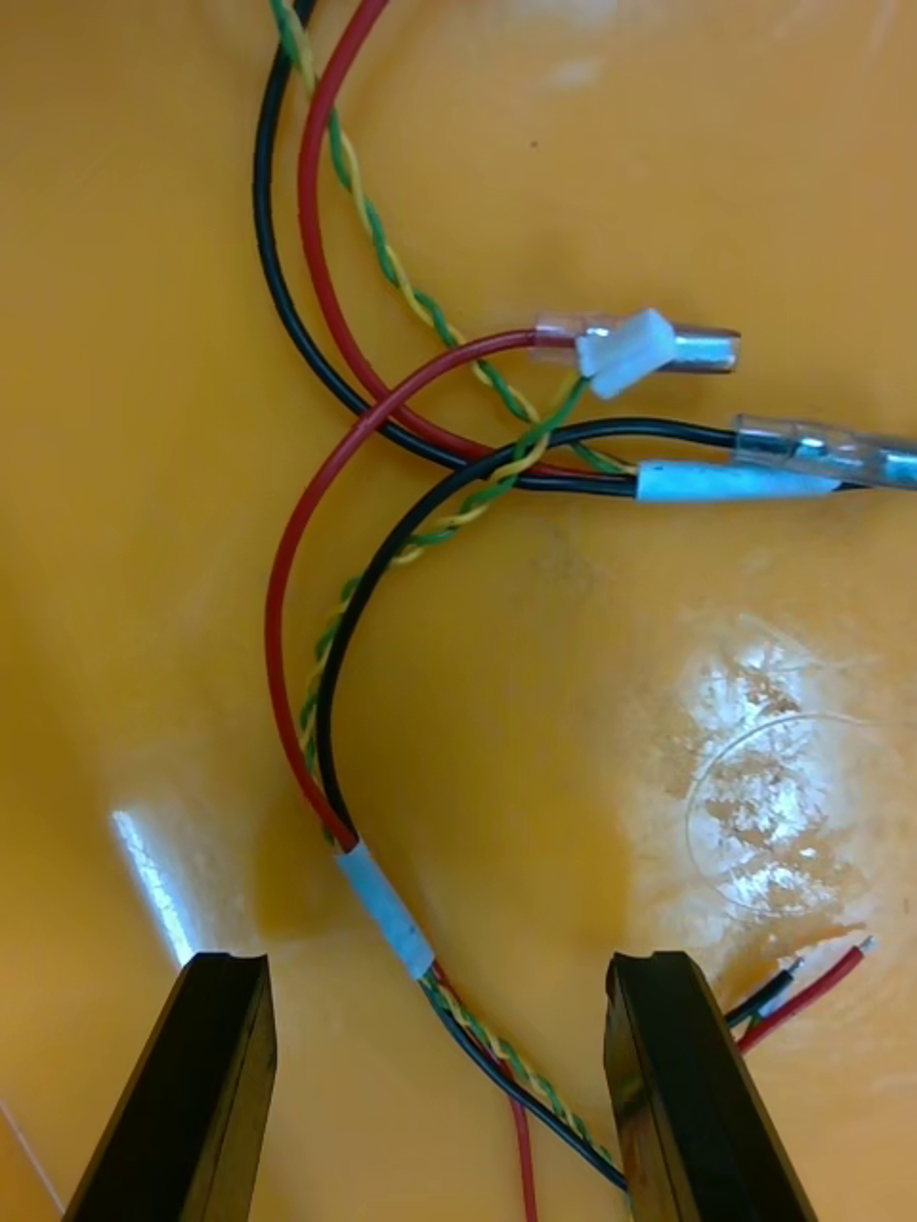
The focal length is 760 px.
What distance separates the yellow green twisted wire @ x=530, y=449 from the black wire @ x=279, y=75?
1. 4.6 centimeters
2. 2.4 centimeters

1

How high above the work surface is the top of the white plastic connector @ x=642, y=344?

1.6 centimeters

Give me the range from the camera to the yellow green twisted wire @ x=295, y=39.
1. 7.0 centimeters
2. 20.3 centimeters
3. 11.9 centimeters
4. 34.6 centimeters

1

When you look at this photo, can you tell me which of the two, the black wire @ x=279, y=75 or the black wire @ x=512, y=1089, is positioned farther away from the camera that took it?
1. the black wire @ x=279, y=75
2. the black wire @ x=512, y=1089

2

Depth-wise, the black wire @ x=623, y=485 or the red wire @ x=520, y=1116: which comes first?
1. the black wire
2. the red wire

1

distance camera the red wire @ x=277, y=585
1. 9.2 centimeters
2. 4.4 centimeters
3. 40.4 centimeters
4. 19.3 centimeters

1

